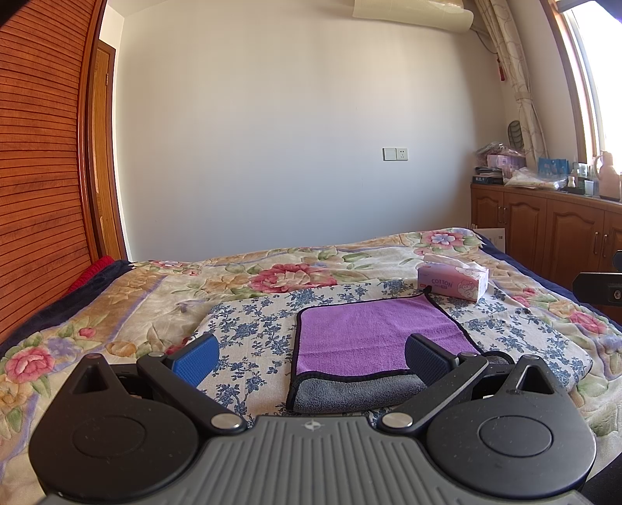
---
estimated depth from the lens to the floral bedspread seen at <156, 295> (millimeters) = 754
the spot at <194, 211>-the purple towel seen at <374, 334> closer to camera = purple towel seen at <374, 334>
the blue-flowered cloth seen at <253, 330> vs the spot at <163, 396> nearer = spot at <163, 396>
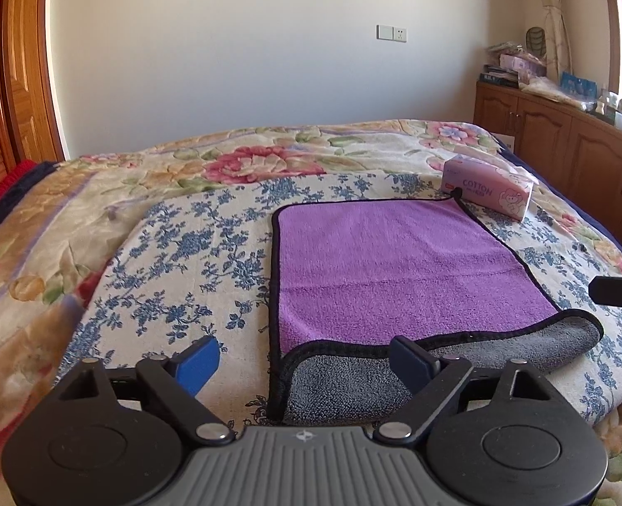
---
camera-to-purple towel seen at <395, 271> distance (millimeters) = 304
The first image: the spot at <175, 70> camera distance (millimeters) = 1490
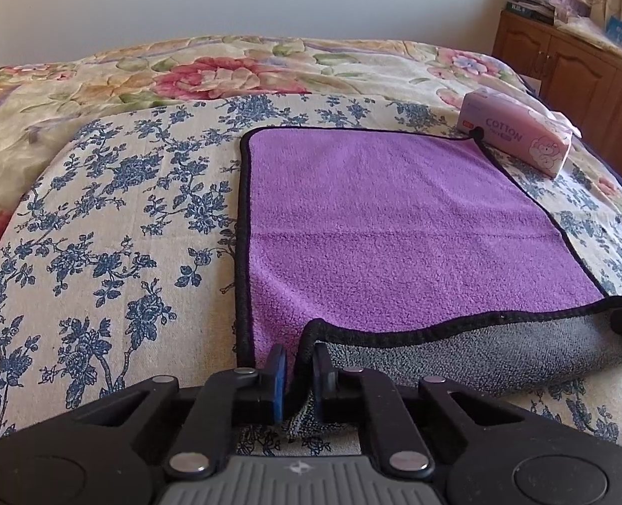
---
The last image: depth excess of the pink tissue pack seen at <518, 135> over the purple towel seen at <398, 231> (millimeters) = 142
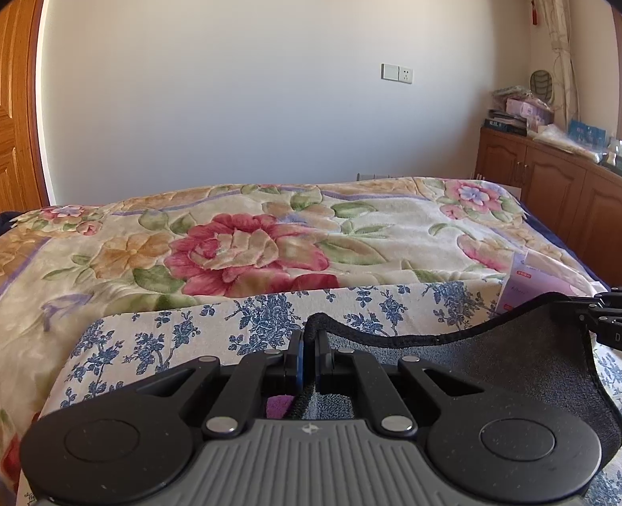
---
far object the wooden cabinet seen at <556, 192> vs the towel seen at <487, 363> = wooden cabinet
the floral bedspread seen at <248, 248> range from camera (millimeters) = 488
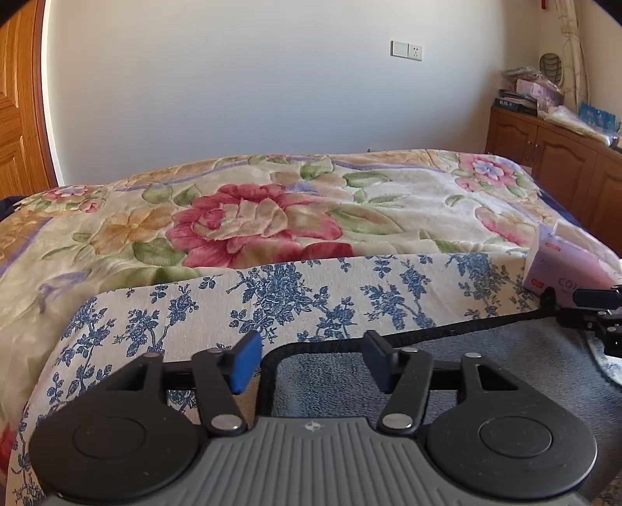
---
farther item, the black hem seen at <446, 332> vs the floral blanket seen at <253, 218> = floral blanket
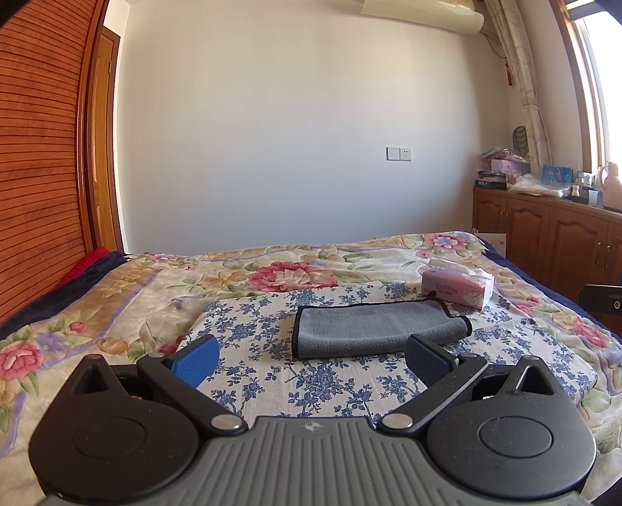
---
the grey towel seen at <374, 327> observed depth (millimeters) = 500
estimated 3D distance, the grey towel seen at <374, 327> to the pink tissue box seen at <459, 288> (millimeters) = 226
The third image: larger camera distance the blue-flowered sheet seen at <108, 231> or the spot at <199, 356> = blue-flowered sheet seen at <108, 231>
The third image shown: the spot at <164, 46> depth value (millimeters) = 719
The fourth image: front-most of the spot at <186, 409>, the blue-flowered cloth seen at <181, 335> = spot at <186, 409>
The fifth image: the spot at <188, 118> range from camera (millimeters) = 1163
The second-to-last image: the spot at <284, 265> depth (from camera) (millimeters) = 296
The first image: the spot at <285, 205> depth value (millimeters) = 1831
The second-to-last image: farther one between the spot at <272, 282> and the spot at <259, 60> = spot at <259, 60>
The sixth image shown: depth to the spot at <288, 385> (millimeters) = 369
